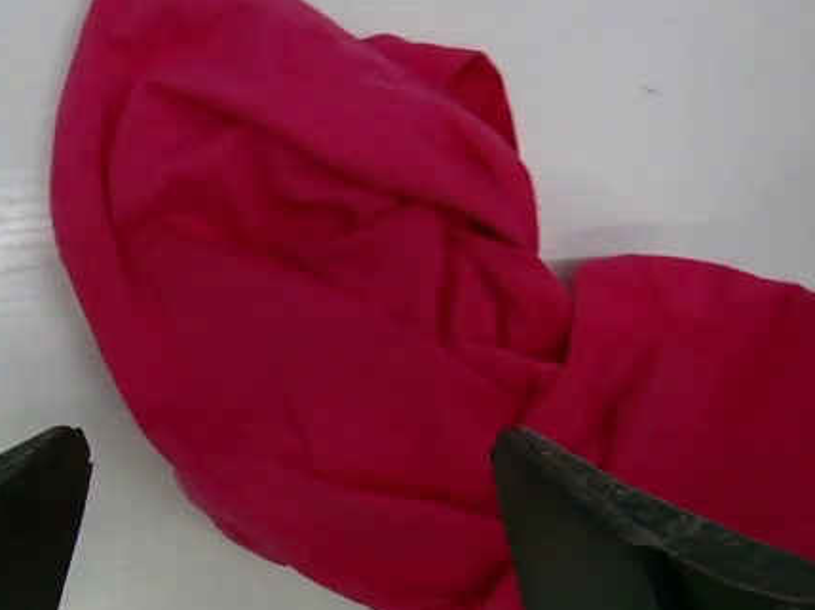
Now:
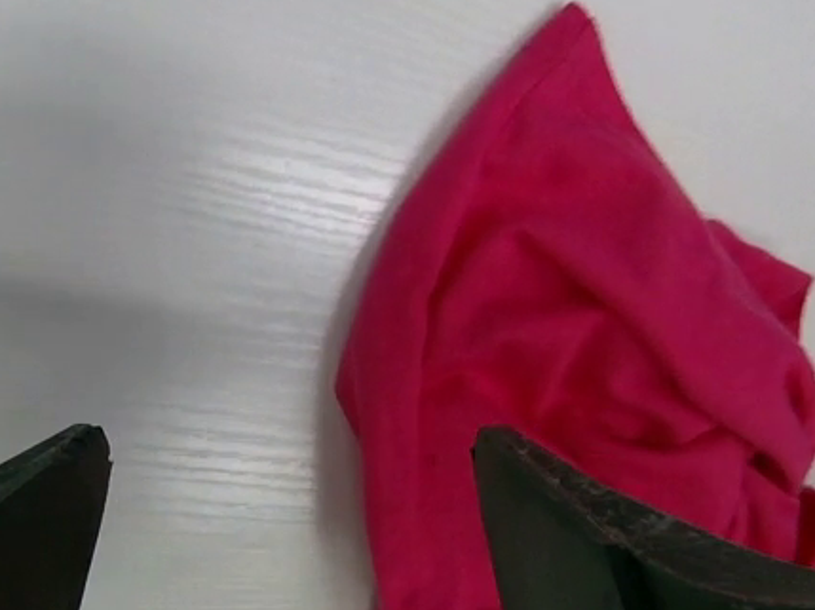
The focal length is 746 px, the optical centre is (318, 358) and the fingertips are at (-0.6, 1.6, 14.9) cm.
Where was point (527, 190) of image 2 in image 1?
[152, 51]
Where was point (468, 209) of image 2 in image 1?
[107, 83]
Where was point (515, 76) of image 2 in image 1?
out of view
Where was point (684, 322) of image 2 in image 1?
[316, 113]
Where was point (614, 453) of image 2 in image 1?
[318, 247]
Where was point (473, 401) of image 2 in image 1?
[178, 238]
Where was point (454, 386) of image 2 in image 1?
[158, 229]
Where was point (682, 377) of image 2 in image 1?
[336, 161]
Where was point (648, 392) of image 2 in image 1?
[318, 184]
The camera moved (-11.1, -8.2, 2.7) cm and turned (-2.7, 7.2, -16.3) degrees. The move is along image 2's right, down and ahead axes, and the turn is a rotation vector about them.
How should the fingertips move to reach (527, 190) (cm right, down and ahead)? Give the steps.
In image 1: (152, 51)
Lens distortion: small
Without the rotation = (152, 51) rotated by (2.7, -7.2, 16.3) degrees = (151, -50)
Disparity in x = 151 − 527 = -376 px
Pixels from centre = 151 − 318 = -167 px
Depth = (focal length × move right − pixels from centre × move ahead) ÷ disparity = (746 × (-11.1) − (-167) × 2.7) ÷ (-376) = (-8280.6 − (-450.9)) ÷ (-376) = -7829.7 ÷ (-376) = 20.8 cm
Right of the camera = (x − centre x) × depth ÷ focal length = (527 − 318) × 20.8 ÷ 746 = 5.8 cm
Down from the camera = (y − centre y) × depth ÷ focal length = (190 − 358) × 20.8 ÷ 746 = -4.7 cm
From the fingertips = (right, down, depth) − fingertips = (5.8, -4.7, 20.8) − (-0.6, 1.6, 14.9) = (6.4, -6.3, 5.9) cm
Would the fingertips close on that exact spot? no
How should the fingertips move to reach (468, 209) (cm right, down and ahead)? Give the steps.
In image 1: (107, 83)
Lens distortion: small
Without the rotation = (107, 83) rotated by (2.7, -7.2, 16.3) degrees = (95, -34)
Disparity in x = 95 − 468 = -373 px
Pixels from centre = 95 − 318 = -223 px
Depth = (focal length × move right − pixels from centre × move ahead) ÷ disparity = (746 × (-11.1) − (-223) × 2.7) ÷ (-373) = (-8280.6 − (-602.1)) ÷ (-373) = -7678.5 ÷ (-373) = 20.6 cm
Right of the camera = (x − centre x) × depth ÷ focal length = (468 − 318) × 20.6 ÷ 746 = 4.1 cm
Down from the camera = (y − centre y) × depth ÷ focal length = (209 − 358) × 20.6 ÷ 746 = -4.1 cm
From the fingertips = (right, down, depth) − fingertips = (4.1, -4.1, 20.6) − (-0.6, 1.6, 14.9) = (4.7, -5.7, 5.7) cm
Would the fingertips close on that exact spot? no
